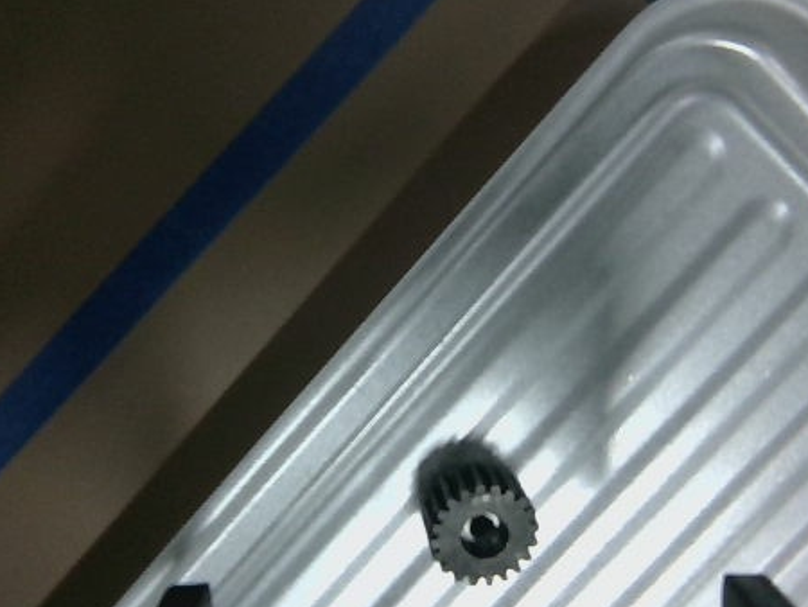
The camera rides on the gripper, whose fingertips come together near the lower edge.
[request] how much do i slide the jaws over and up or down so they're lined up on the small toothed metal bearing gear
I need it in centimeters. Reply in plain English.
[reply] Go 0.3 centimetres right and 1.7 centimetres up.
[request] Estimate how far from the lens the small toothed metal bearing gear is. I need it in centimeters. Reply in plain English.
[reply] 15.9 centimetres or so.
